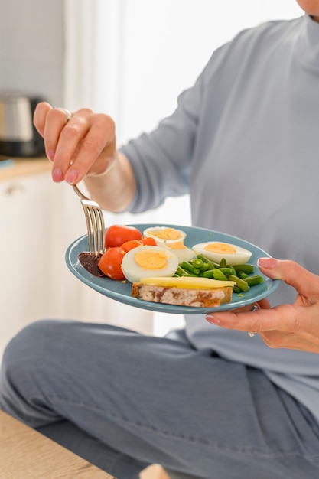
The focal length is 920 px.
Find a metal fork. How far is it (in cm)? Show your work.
Pixel: (92, 223)
Endpoints: (76, 184), (100, 254)
Span in the image = √((100 - 76)² + (254 - 184)²) = 74 px
Physical span ≈ 7.2 cm
Depth = focal length × physical span / span in the image = 920 × 7.2 / 74 = 89.5 cm
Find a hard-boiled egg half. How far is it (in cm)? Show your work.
Pixel: (222, 252)
Endpoints: (193, 247), (250, 256)
Span in the image = √((250 - 193)² + (256 - 247)²) = 58 px
Physical span ≈ 5.8 cm
Depth = focal length × physical span / span in the image = 920 × 5.8 / 58 = 92.0 cm
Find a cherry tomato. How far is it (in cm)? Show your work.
Pixel: (121, 235)
Endpoints: (105, 238), (140, 231)
Span in the image = √((140 - 105)² + (238 - 231)²) = 36 px
Physical span ≈ 3.7 cm
Depth = focal length × physical span / span in the image = 920 × 3.7 / 36 = 94.6 cm
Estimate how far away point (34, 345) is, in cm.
102.3
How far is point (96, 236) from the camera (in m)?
0.89
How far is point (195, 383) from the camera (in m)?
0.98
